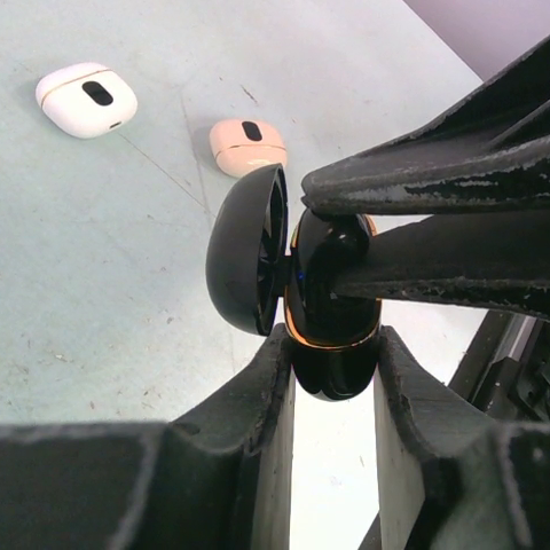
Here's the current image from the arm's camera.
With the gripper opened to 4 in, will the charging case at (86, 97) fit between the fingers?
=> Yes
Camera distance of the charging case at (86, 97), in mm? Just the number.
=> 295
